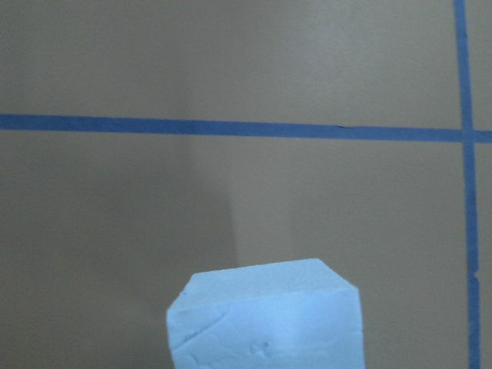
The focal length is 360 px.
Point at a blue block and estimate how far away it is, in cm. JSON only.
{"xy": [289, 314], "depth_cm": 12.7}
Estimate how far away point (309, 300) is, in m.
0.127
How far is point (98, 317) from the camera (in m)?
0.227
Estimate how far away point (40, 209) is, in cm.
22.8
